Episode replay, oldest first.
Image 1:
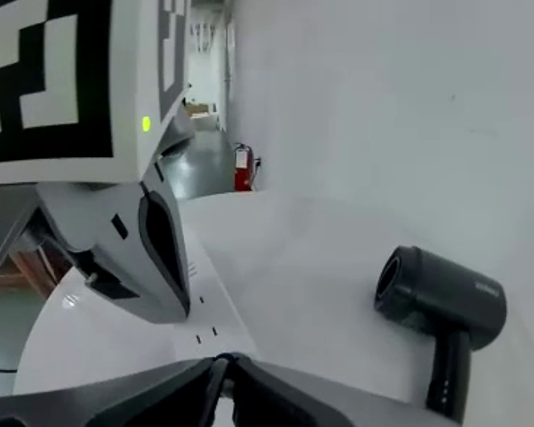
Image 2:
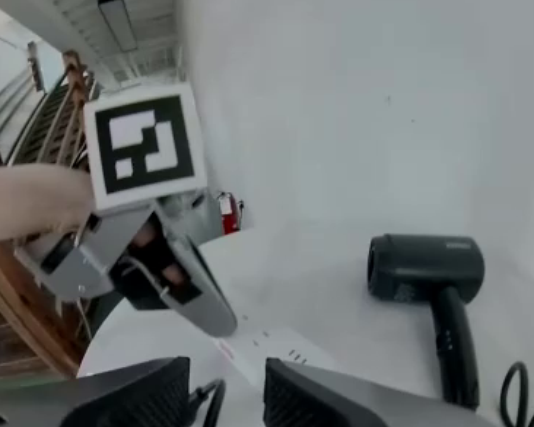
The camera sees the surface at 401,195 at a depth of 0.420 meters.
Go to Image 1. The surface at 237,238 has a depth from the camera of 0.287 meters.
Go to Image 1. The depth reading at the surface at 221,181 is 2.754 meters.
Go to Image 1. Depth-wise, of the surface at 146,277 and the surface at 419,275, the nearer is the surface at 146,277.
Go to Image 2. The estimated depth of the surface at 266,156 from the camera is 1.088 meters.
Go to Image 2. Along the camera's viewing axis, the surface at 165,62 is 3.655 meters out.
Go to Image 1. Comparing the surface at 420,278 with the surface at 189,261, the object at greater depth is the surface at 189,261.
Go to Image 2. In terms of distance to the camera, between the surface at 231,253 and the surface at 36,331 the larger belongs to the surface at 36,331.
